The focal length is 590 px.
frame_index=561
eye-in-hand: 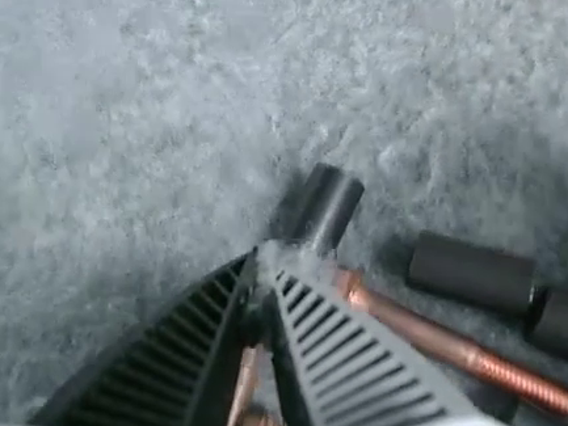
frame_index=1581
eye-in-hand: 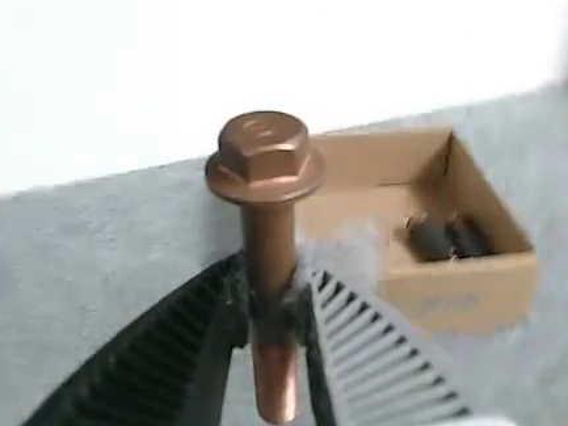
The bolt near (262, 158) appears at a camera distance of 9.7cm.
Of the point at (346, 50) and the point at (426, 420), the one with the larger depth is the point at (346, 50).
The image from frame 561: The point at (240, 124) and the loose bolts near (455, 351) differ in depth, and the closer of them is the loose bolts near (455, 351).
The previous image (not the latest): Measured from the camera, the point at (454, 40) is 21.0cm away.
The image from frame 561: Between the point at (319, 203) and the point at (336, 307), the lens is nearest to the point at (336, 307).
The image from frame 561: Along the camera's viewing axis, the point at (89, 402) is 8.8cm out.
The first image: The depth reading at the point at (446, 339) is 16.9cm.
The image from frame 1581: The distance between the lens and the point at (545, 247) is 41.0cm.
